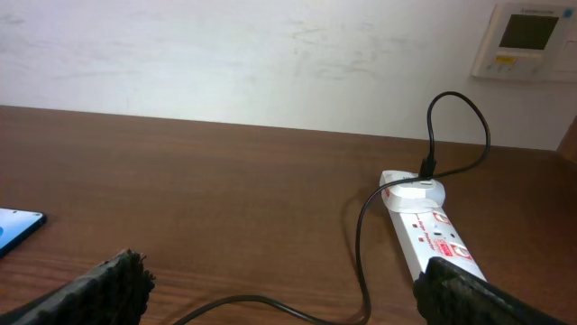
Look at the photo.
Question: Under 15 inches from my fingertips to the white adapter at <427, 235>?
Answer: Yes

Question: Is the target, the phone at <21, 222>, left or right of where the fingers are?
Answer: Left

Question: How far must the end effector move forward until its tips are level with the phone at <21, 222>? (in inches)
Answer: 7.6 inches

